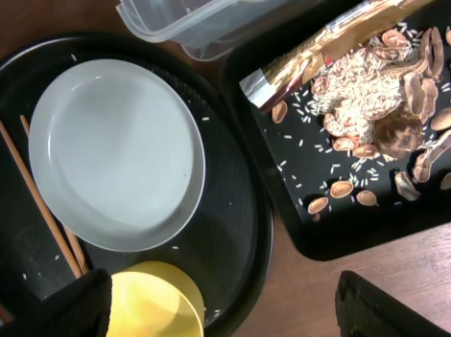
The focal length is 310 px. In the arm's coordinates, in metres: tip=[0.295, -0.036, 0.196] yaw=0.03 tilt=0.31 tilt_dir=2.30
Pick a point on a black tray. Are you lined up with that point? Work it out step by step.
Black tray: at (355, 228)
Going straight down, the gripper lands at: (264, 175)
Offset right in the picture ≈ 0.080 m
Offset up in the picture ≈ -0.048 m
Picture right, in the arm's axes = (cos(yaw), sin(yaw)) = (cos(0.03), sin(0.03)) = (1.000, 0.030)
Picture up, in the arm's axes = (-sin(yaw), cos(yaw)) = (-0.030, 1.000)
Move = offset right × picture right + offset up × picture up = 0.080 × (1.000, 0.030) + (-0.048) × (-0.030, 1.000) = (0.081, -0.046) m
New position = tip + move = (0.295, -0.036) + (0.081, -0.046) = (0.376, -0.082) m
Length of the move = √(0.081² + (-0.046)²) = 0.093 m
Lined up (within 0.02 m)? 0.093 ≥ 0.02, so no
